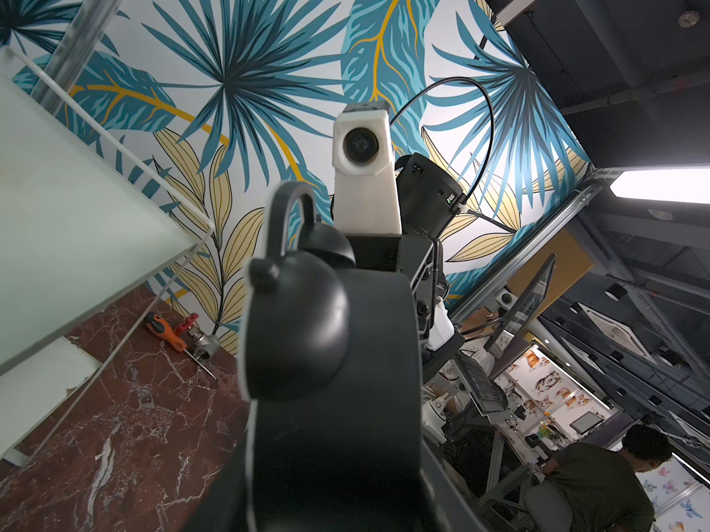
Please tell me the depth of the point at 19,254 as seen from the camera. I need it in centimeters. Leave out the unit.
13.2
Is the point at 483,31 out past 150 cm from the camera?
no
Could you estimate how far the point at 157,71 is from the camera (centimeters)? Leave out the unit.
59.9
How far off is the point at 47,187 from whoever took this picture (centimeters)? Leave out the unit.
17.6
